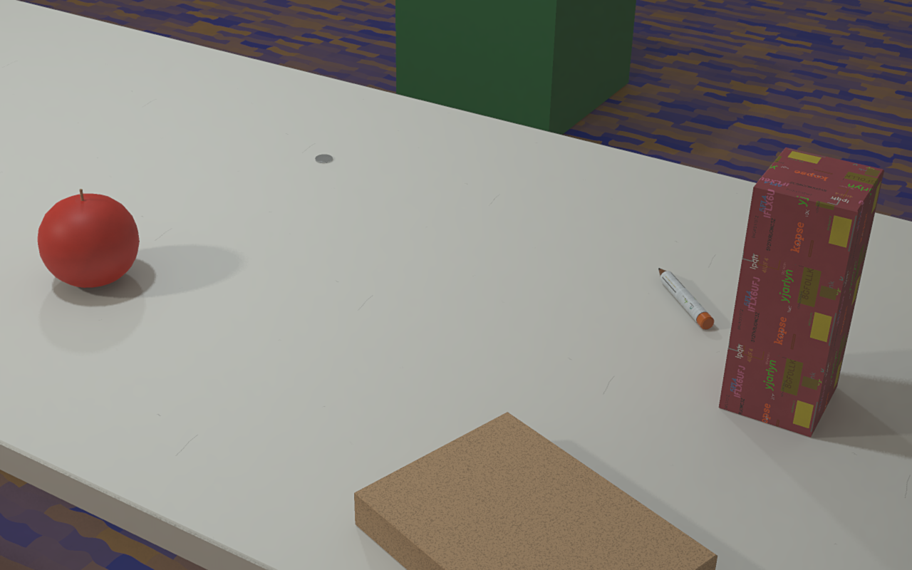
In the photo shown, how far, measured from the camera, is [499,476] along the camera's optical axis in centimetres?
80.6

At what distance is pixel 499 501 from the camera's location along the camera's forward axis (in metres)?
0.78

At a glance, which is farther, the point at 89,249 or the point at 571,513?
the point at 89,249

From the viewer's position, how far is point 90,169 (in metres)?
1.25

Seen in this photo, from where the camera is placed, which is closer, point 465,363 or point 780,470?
point 780,470

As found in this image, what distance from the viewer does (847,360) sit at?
0.98m

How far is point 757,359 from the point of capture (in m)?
0.88

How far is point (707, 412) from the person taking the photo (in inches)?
36.09

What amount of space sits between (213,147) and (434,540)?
0.67 metres

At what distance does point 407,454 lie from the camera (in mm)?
869

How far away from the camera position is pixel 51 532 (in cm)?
174.7

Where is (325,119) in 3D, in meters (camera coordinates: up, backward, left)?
(0.186, -1.371, 0.146)

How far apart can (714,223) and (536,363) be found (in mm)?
302

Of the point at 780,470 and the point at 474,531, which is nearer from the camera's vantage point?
the point at 474,531

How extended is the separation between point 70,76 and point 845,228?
3.281ft

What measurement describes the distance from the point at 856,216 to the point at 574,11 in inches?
82.62

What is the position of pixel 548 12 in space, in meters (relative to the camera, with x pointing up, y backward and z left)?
(0.609, -2.735, -0.208)

